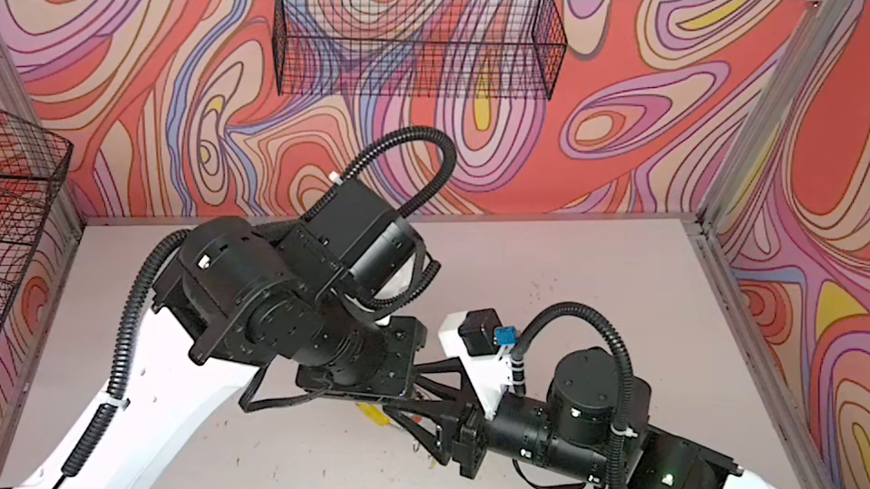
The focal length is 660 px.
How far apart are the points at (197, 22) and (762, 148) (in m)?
0.954
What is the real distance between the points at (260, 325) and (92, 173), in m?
0.957
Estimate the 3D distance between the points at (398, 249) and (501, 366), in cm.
17.5
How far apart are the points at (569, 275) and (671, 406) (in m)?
0.285
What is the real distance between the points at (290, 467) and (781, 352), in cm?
81.0
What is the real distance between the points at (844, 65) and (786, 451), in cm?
56.1
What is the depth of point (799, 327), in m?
1.038
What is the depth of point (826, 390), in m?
0.978
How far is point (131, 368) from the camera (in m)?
0.394
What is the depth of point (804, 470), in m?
0.950
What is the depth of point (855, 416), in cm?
91.2
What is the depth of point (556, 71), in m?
0.844
